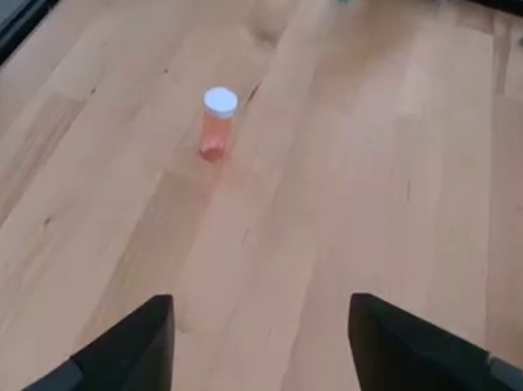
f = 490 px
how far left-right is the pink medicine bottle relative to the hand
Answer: left 0.7 centimetres
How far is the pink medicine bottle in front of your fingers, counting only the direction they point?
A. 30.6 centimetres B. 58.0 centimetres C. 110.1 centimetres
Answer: A. 30.6 centimetres
